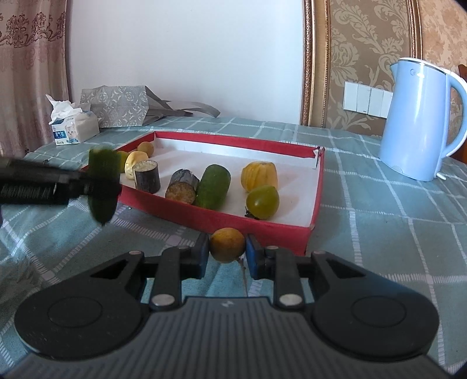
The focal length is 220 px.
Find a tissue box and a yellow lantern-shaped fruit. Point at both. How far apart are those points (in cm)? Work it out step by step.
Tissue box: at (78, 128), depth ~ 48.2 cm
Yellow lantern-shaped fruit: at (256, 174), depth ~ 25.2 cm
Gap in the image plane ~ 46.2 cm
Depth gap = 48.2 - 25.2 = 23.0 cm
Distance = sqrt(gap in the image plane**2 + depth gap**2) = sqrt(46.2**2 + 23.0**2) = 51.6 cm
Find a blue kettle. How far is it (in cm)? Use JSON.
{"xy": [402, 153], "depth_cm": 31.6}
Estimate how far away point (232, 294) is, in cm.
15.2
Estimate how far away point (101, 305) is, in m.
0.047
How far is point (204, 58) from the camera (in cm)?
71.6
